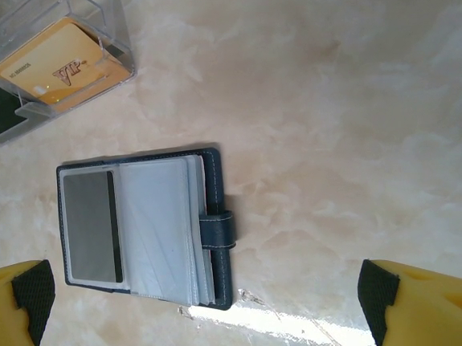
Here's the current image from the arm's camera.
In the image from the wrist camera, what shift lines the gripper up on the orange-gold card at [56, 66]? -> 11 cm left, then 3 cm up.
Is it the grey card at [91, 226] or the card holder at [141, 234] that's closer to the gripper fingers? -> The card holder.
How far does the TCP still need to travel forward to reach the level of the orange-gold card at [56, 66]? -> 16 cm.
